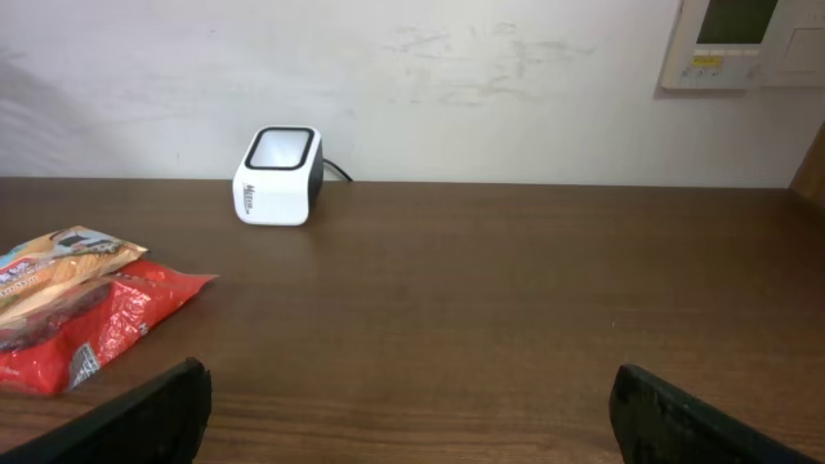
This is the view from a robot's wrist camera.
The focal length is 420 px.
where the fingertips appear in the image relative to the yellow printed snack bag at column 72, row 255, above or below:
below
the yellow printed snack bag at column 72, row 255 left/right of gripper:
left
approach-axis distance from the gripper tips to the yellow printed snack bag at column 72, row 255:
9.8 inches
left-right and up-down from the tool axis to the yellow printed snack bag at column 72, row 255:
left: 11.8 inches / down: 4.0 inches
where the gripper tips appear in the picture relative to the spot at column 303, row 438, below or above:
above
